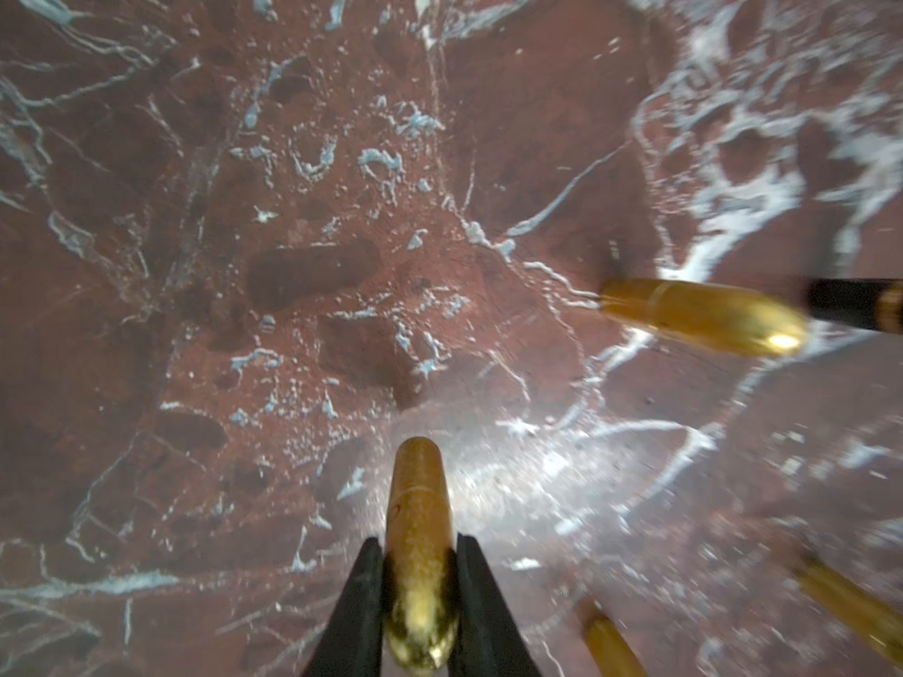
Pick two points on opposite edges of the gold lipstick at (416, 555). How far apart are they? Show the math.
Real size ~ 1.6 cm
Edges: (385, 557), (454, 554)
Size in pixels = sqrt((454 - 385)**2 + (557 - 554)**2) = 69 px
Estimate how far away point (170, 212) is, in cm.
14.4
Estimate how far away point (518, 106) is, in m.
0.15
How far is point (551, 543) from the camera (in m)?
0.19
